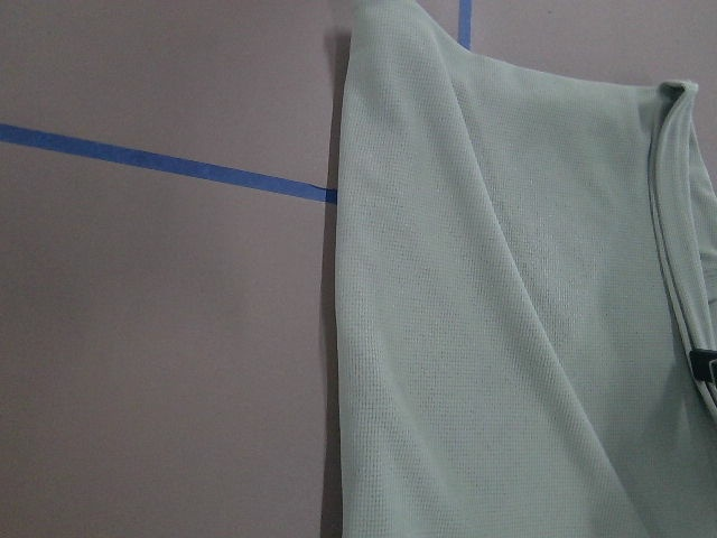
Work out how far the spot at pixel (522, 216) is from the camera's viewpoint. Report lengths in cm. 37 centimeters
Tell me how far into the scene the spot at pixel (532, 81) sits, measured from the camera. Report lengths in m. 0.39 meters
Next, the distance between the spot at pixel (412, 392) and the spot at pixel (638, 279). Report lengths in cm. 20 centimeters
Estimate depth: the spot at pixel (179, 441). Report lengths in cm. 28 centimeters
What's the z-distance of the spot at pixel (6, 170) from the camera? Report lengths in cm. 28 centimeters
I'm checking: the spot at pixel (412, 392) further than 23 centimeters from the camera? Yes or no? yes
